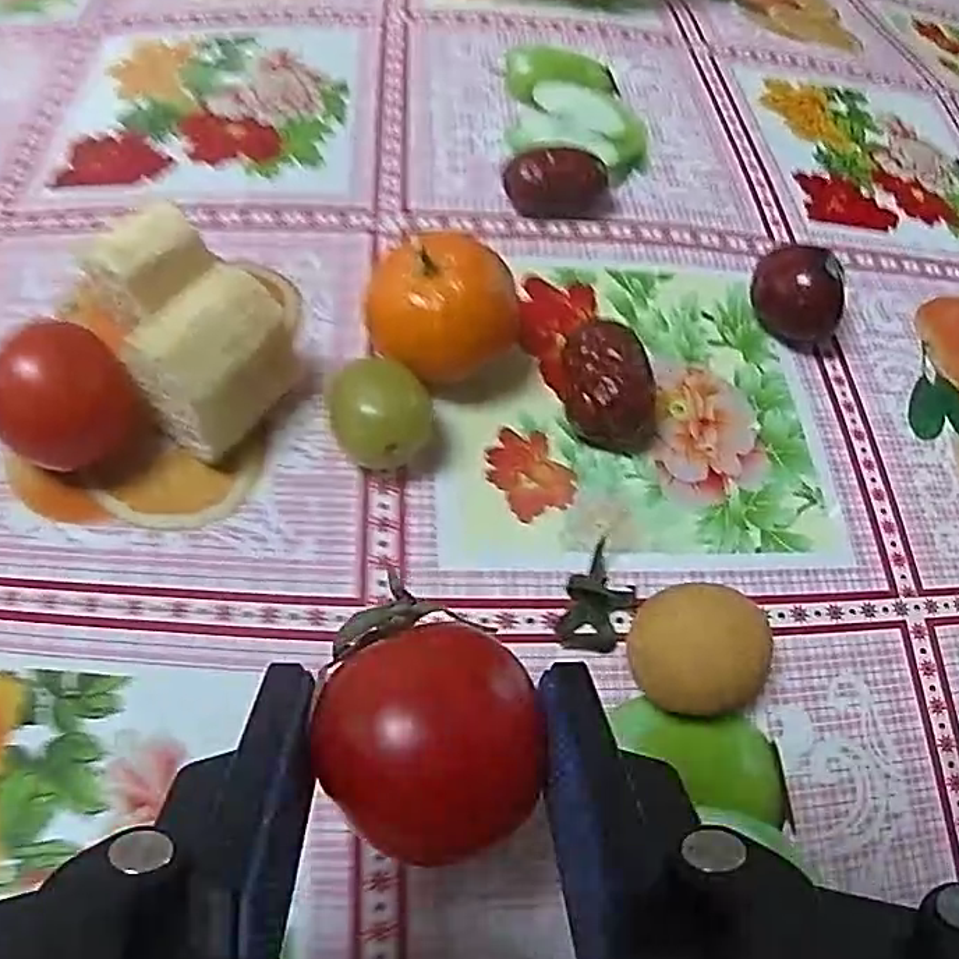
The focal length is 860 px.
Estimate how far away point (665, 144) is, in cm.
27.1
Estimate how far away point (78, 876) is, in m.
0.072
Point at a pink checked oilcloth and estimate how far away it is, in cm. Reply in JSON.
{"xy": [747, 140], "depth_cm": 27.9}
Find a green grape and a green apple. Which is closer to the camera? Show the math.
Green grape: at (381, 411), depth ~ 18.1 cm
Green apple: at (712, 760), depth ~ 15.7 cm
Compare the depths: 15.7 < 18.1
Closer: green apple
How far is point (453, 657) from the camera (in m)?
0.110
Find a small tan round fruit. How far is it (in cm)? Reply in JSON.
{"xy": [701, 648], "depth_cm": 15.1}
